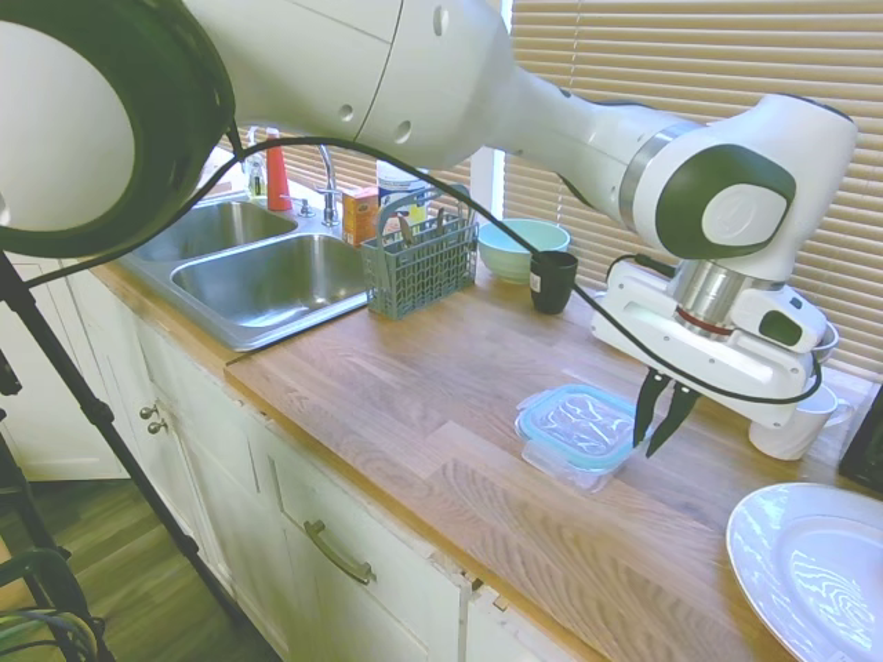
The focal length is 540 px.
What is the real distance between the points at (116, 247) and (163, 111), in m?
0.059
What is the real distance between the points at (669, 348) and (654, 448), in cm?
11.3
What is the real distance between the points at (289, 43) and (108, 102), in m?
0.090
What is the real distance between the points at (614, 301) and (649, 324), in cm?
4.0
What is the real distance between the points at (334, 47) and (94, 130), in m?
0.113
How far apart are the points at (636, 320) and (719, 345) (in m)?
0.077
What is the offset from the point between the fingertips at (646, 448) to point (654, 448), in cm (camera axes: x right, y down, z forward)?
0.2, -0.4, -1.8
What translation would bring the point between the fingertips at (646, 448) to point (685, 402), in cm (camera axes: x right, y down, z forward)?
1.8, -5.6, -5.1
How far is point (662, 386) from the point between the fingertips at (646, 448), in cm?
8.1
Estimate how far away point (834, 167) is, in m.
0.395
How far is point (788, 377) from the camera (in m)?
0.451
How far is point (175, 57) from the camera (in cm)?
21.3
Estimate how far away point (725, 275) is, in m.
0.443
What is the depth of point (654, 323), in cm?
52.0
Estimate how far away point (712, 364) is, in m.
0.491
